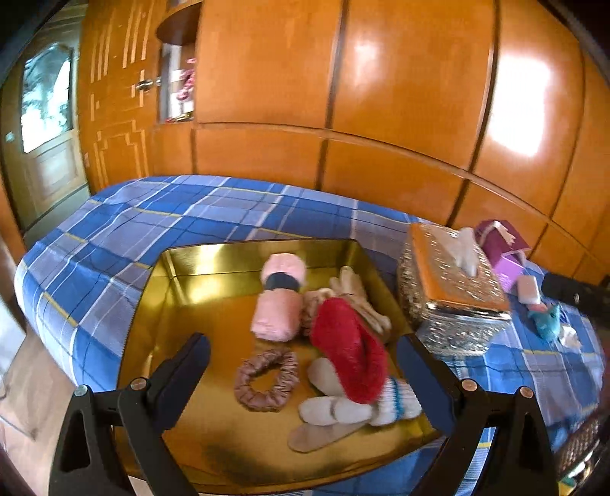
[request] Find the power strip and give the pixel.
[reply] This image doesn't seem to have a power strip in it.
